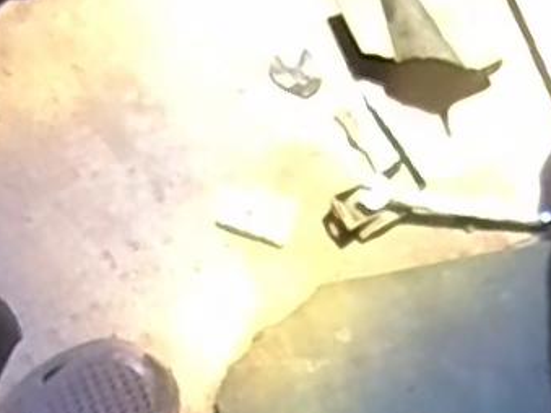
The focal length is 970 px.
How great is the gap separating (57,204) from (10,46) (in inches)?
5.17

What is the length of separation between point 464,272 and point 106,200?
26.1 cm

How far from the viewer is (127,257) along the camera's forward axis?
698 millimetres

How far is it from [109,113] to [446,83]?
0.25 metres

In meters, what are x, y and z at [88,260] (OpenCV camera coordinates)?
(-0.134, 0.039, 0.694)

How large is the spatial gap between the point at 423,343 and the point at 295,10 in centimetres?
28.1

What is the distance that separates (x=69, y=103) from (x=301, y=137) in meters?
0.17

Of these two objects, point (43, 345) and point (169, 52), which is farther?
point (169, 52)

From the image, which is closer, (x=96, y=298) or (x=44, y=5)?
(x=96, y=298)

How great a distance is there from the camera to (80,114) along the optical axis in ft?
2.40

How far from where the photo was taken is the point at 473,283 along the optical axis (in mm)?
662

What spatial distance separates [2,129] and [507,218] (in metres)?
0.38

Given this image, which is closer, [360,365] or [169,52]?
[360,365]

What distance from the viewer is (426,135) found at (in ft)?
2.45

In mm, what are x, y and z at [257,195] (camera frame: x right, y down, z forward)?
(-13, -7, 716)

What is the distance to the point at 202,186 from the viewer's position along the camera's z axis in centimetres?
71.9

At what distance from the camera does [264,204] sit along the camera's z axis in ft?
2.34

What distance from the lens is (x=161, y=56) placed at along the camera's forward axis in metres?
0.75

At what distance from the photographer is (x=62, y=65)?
2.440 feet

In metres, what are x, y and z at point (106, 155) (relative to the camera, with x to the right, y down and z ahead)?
(-0.125, -0.037, 0.721)

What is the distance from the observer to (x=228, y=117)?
0.74 m
